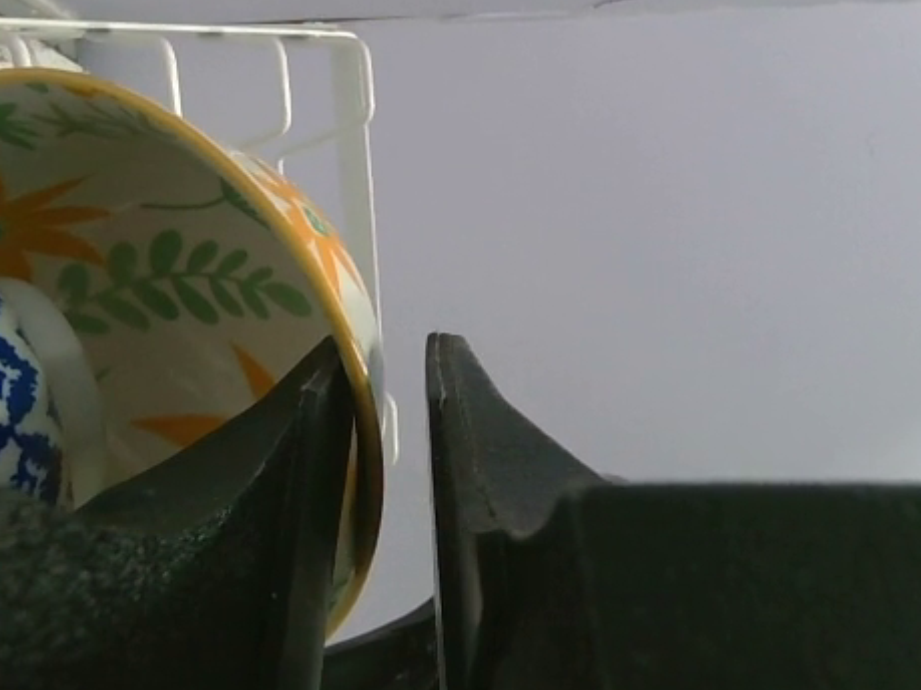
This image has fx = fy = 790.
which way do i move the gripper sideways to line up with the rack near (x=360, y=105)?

Left.

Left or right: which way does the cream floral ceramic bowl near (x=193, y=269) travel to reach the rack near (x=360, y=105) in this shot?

Right.

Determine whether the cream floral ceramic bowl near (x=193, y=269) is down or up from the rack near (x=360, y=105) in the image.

Down.

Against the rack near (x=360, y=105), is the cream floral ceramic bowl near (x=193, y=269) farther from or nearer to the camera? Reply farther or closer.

Closer.

